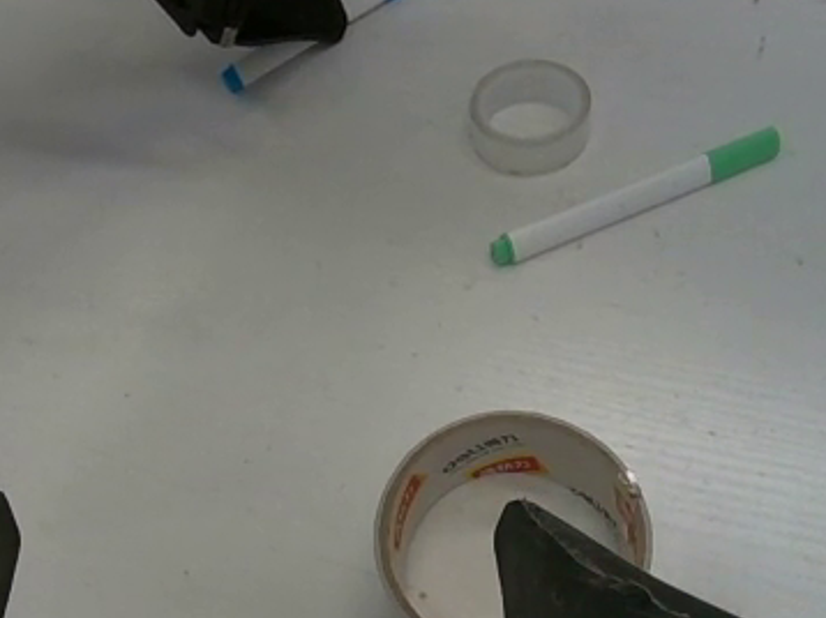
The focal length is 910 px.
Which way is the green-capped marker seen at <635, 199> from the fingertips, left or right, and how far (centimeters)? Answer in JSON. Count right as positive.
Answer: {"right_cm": 14.4}
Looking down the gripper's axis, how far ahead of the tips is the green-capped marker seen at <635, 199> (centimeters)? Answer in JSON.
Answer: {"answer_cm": 22.0}
